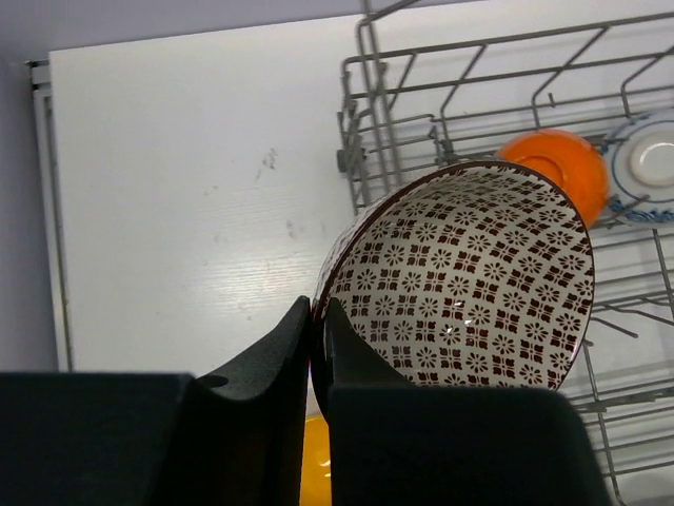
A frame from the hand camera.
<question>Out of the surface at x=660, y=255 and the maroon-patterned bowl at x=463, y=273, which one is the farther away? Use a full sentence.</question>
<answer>Of the two, the surface at x=660, y=255 and the maroon-patterned bowl at x=463, y=273, the farther is the surface at x=660, y=255.</answer>
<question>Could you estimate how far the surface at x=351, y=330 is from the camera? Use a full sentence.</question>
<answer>Seen from the camera, the surface at x=351, y=330 lies at a depth of 0.11 m.</answer>
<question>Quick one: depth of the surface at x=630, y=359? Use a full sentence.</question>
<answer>The surface at x=630, y=359 appears at a camera distance of 0.46 m.</answer>
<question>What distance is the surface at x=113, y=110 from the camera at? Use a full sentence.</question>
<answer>In camera coordinates, the surface at x=113, y=110 has a depth of 0.48 m.</answer>
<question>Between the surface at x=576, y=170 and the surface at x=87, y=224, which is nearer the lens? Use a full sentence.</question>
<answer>Looking at the surface at x=87, y=224 and the surface at x=576, y=170, what sits nearer the lens is the surface at x=576, y=170.</answer>
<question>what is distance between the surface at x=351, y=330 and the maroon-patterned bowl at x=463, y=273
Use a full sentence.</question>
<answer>The maroon-patterned bowl at x=463, y=273 lies at a distance from the surface at x=351, y=330 of about 0.10 m.</answer>
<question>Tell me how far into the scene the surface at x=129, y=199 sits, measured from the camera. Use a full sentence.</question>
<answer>The image puts the surface at x=129, y=199 at a depth of 0.47 m.</answer>
